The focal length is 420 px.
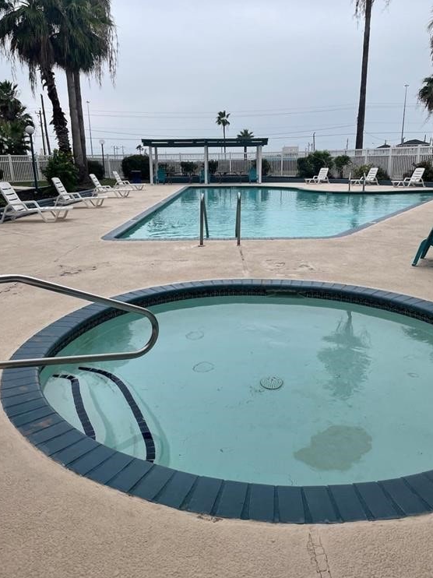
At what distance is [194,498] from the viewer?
1851 millimetres

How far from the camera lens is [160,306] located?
4.95m

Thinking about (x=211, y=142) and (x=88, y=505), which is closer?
(x=88, y=505)

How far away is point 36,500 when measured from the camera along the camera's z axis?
6.16 ft

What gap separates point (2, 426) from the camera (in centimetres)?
243

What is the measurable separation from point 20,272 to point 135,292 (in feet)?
7.09

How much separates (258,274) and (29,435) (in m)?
3.84

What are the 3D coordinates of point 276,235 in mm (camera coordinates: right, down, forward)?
(1503, -1332, 10396)

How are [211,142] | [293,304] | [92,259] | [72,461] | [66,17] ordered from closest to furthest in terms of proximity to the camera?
[72,461] < [293,304] < [92,259] < [66,17] < [211,142]

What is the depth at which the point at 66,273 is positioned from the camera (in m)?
5.83

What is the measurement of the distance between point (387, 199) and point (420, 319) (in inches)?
572

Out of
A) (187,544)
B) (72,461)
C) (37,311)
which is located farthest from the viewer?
(37,311)

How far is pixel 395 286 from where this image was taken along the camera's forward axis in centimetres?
511

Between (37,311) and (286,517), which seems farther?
(37,311)

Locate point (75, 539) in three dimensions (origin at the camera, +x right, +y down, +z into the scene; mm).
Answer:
(-557, 986, 1655)

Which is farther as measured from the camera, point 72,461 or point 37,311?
point 37,311

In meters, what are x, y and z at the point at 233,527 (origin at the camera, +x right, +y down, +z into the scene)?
(0.07, 0.96, 1.70)

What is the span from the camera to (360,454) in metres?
2.69

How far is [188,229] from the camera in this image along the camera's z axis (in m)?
11.0

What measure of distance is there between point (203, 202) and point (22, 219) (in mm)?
6480

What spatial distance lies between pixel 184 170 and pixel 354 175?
10.9 m

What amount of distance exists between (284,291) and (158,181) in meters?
22.9

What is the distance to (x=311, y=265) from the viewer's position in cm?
618
